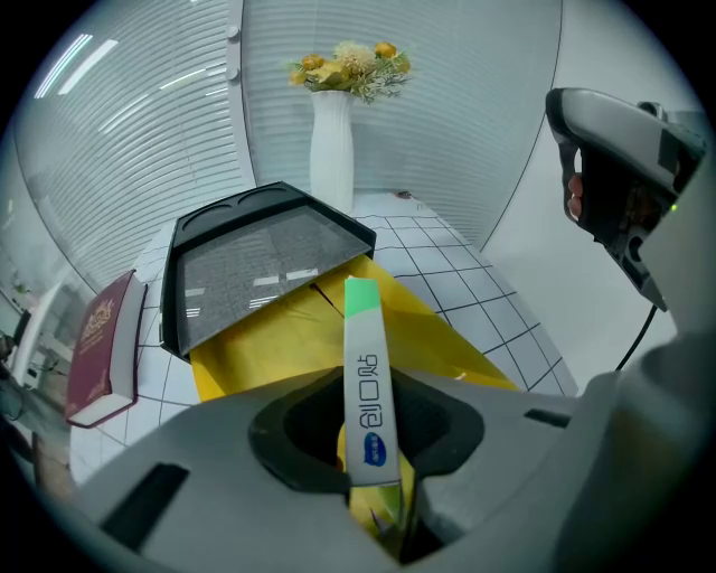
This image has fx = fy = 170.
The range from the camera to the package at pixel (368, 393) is 74 mm.
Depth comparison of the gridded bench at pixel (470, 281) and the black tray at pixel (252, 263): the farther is the gridded bench.
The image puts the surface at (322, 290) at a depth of 207 mm.
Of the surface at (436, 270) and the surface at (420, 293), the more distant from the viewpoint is the surface at (436, 270).
